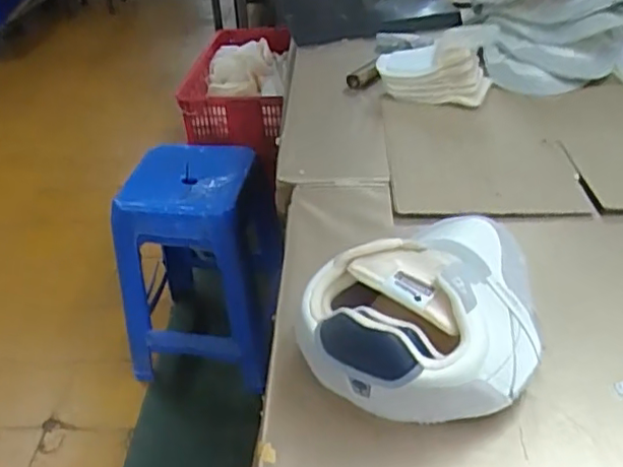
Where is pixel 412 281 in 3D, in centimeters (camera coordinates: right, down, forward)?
(7.3, 3.5, 46.7)

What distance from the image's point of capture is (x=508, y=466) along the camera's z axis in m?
0.440

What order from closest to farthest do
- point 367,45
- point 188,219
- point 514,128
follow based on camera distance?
point 514,128 → point 367,45 → point 188,219

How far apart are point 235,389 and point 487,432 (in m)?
0.858

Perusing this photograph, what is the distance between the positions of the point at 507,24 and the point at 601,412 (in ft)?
2.097

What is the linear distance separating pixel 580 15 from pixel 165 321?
119.0cm

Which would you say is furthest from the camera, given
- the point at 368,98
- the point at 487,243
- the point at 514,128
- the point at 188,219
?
the point at 188,219

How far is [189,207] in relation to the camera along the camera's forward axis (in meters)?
1.191

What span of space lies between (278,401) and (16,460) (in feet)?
3.446

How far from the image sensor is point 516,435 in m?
0.458

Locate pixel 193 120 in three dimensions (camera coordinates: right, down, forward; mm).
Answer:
(-348, -335, 1853)

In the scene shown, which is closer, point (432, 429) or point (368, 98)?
point (432, 429)

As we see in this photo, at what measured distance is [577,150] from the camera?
32.24 inches

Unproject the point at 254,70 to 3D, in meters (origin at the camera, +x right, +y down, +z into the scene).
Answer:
(-0.181, -0.517, 2.001)

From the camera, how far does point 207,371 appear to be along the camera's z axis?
1336 millimetres

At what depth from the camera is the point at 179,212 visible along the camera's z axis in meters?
1.188

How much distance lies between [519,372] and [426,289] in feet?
0.282

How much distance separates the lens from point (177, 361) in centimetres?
138.4

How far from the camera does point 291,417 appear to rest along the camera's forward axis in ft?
1.587

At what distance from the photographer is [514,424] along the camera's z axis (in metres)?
0.464

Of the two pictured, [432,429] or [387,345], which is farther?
[432,429]

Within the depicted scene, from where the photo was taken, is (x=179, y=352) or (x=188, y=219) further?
(x=179, y=352)

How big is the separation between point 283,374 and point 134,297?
2.999 feet
